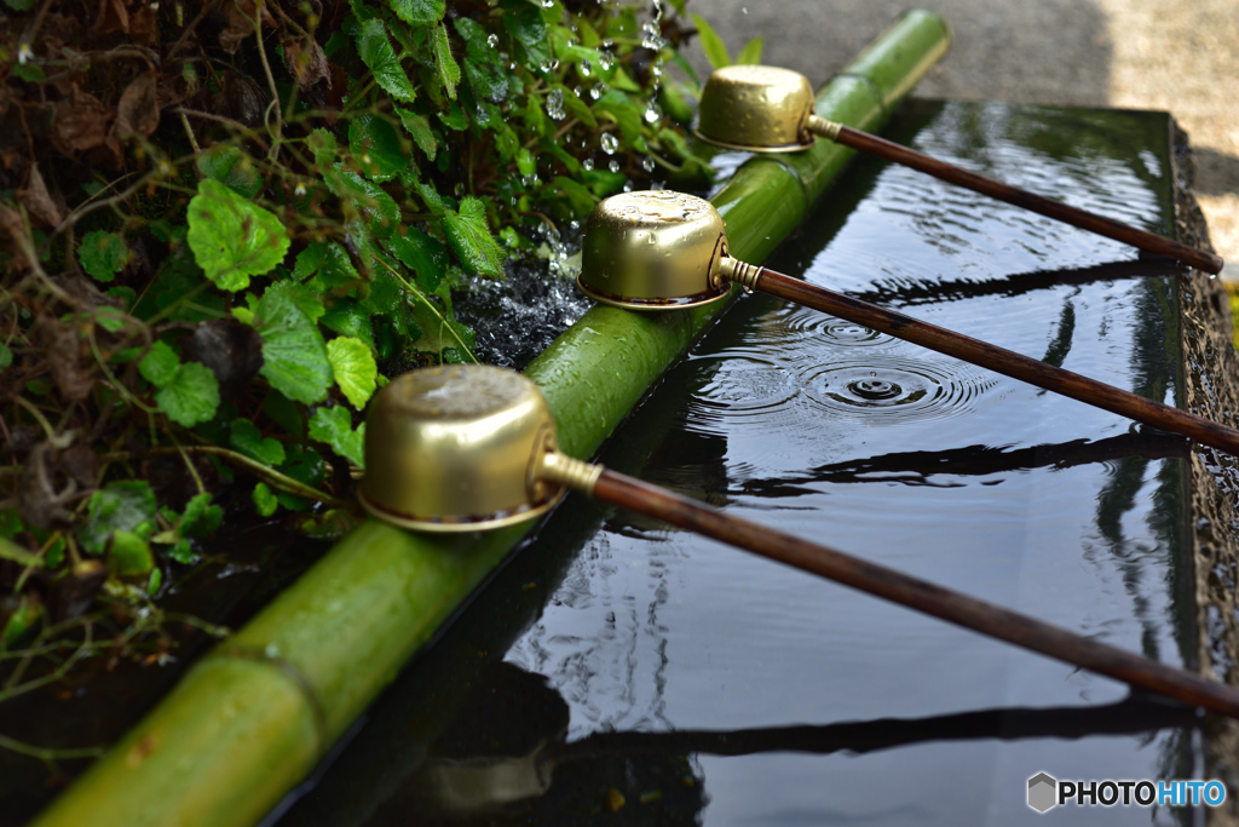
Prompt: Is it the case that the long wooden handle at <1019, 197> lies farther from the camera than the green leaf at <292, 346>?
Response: yes

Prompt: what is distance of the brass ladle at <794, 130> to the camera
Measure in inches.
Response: The camera is 49.6 in from the brass ladle at <794, 130>.

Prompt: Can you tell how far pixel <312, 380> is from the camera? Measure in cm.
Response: The depth is 85.3 cm.

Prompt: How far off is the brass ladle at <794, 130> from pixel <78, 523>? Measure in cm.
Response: roughly 64.5 cm

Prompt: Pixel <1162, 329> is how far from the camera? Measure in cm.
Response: About 108.8 cm from the camera.

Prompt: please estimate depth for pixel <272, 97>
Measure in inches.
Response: It's about 37.5 in away.

